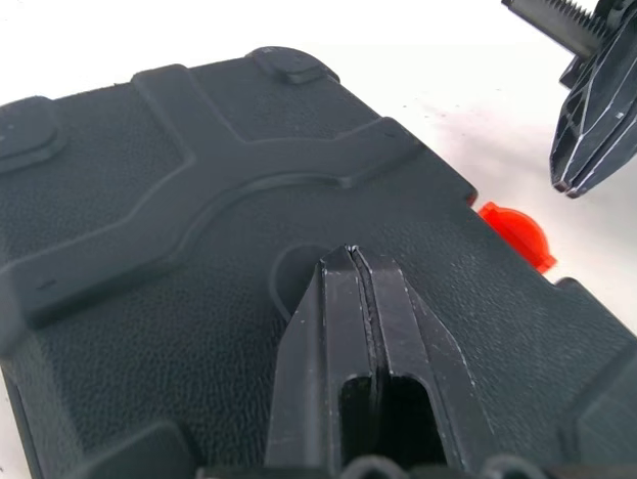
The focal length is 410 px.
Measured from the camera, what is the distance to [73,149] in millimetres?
119

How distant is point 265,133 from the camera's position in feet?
0.45

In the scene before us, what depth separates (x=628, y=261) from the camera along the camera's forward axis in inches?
8.00

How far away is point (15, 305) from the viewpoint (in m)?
0.09

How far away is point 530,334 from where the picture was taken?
10.5 cm

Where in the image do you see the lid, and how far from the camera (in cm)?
(176, 249), 10.0 cm

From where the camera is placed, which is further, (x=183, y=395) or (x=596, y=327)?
(x=596, y=327)

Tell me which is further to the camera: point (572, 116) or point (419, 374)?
point (572, 116)

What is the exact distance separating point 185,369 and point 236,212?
0.144 ft

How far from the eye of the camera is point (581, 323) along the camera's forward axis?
0.11 m

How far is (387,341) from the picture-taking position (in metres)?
0.06

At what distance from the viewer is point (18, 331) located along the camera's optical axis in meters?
0.09

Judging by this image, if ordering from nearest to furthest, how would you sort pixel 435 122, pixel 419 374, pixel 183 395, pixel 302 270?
1. pixel 419 374
2. pixel 183 395
3. pixel 302 270
4. pixel 435 122

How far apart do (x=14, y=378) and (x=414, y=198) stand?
0.11 m

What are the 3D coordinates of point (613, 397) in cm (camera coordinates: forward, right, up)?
(10.0, 7.3, -3.9)

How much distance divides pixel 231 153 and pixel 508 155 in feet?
0.60

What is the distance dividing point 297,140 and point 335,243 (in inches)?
1.66

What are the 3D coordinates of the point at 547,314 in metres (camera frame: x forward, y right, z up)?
(0.110, 0.062, -0.020)
